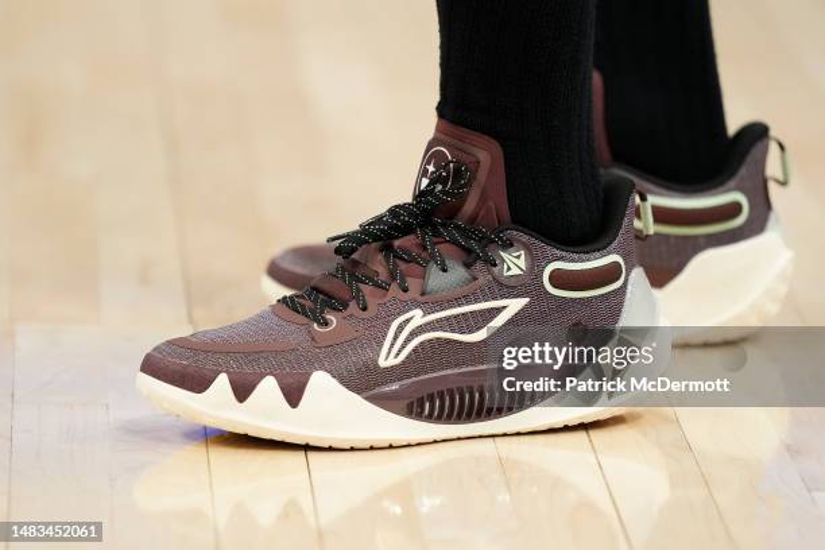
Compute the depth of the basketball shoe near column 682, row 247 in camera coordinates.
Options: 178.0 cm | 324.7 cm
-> 178.0 cm
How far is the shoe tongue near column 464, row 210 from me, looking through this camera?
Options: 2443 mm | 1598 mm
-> 1598 mm
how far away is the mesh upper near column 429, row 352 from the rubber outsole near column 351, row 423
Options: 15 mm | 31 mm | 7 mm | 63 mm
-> 63 mm
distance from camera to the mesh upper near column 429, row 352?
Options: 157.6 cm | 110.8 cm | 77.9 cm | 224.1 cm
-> 157.6 cm
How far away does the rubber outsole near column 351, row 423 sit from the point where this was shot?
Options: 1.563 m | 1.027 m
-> 1.563 m
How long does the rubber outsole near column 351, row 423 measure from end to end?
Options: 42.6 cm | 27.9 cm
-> 27.9 cm
